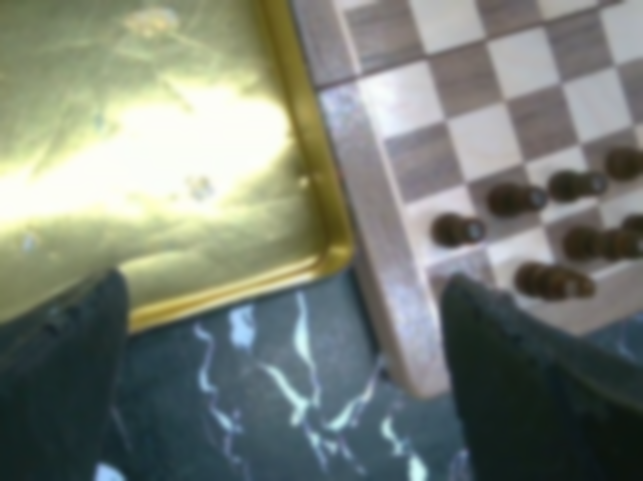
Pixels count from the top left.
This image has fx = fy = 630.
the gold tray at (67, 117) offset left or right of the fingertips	left by 9.4 centimetres
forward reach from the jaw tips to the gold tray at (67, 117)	11.9 centimetres
